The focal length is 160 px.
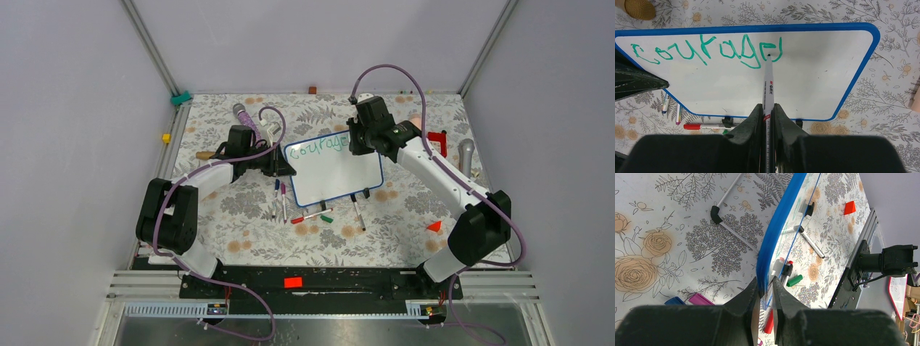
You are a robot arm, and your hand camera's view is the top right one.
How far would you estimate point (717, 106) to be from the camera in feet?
0.983

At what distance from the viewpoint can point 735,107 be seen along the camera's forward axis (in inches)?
11.75

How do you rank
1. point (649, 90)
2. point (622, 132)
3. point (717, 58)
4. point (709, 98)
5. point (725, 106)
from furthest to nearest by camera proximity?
point (622, 132) > point (725, 106) > point (709, 98) > point (649, 90) > point (717, 58)

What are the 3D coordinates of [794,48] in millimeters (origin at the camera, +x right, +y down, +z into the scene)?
(27, -43, 169)

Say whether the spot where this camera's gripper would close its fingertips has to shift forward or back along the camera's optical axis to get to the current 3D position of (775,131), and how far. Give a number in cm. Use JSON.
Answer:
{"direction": "back", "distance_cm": 5.1}

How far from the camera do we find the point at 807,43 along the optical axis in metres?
0.162

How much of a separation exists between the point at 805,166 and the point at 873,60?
0.344 meters

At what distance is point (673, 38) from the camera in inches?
6.75

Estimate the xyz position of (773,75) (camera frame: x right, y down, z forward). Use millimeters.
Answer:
(6, -18, 209)

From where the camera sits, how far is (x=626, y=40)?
180 millimetres

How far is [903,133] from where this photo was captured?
0.314m

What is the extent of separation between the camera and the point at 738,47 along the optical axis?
176 millimetres

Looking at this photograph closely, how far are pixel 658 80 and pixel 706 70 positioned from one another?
82mm

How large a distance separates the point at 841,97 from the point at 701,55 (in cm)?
20.6

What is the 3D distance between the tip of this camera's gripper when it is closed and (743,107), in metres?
0.155

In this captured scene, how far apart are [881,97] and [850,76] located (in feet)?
0.560

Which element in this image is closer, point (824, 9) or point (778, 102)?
point (778, 102)

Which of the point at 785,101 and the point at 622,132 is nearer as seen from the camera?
the point at 785,101

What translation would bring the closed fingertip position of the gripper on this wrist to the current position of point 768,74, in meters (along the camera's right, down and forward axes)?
(0.001, -0.032, 0.001)

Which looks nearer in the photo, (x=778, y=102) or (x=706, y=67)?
(x=706, y=67)

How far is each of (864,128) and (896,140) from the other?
6.9 centimetres

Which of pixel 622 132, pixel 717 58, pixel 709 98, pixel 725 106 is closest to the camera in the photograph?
pixel 717 58

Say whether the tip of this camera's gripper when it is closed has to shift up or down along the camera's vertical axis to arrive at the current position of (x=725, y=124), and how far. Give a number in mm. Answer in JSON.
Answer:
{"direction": "down", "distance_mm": 62}

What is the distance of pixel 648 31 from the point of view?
16.8 centimetres

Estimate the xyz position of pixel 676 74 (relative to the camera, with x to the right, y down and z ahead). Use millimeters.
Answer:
(-136, -20, 227)

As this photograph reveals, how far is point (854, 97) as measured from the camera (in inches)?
12.48

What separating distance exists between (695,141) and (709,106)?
28.9 centimetres
